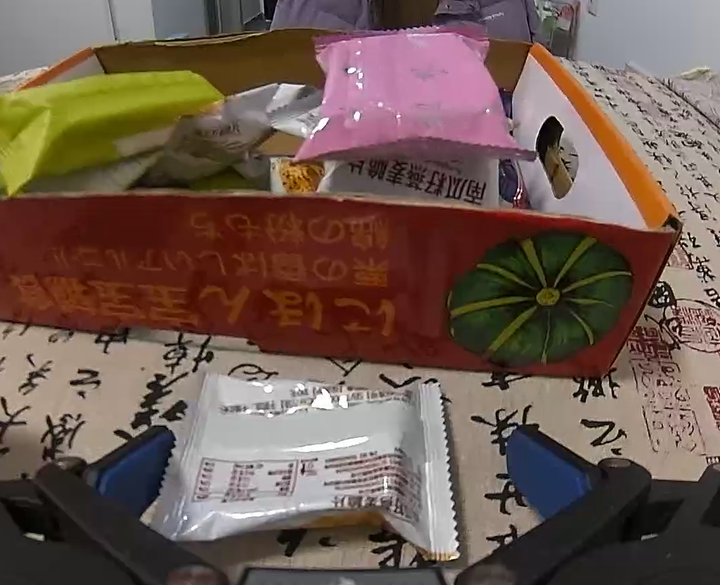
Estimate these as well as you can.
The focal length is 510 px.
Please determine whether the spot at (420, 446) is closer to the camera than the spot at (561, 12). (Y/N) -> Y
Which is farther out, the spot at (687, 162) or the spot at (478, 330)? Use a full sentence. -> Between the spot at (687, 162) and the spot at (478, 330), the one lying at greater depth is the spot at (687, 162).
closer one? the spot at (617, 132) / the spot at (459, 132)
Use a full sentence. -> Measured from the camera, the closer of the spot at (617, 132) and the spot at (459, 132) is the spot at (459, 132).
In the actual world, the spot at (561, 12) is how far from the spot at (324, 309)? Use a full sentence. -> A string stretched from the spot at (561, 12) to the spot at (324, 309) would measure 202.4 cm.
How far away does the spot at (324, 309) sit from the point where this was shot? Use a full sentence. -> From the lens, the spot at (324, 309) is about 16.4 cm away.
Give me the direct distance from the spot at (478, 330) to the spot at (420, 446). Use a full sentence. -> A string stretched from the spot at (478, 330) to the spot at (420, 446) would measure 4.4 cm.
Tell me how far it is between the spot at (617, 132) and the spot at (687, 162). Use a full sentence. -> distance from the spot at (617, 132) to the spot at (687, 162) is roughly 23.1 cm
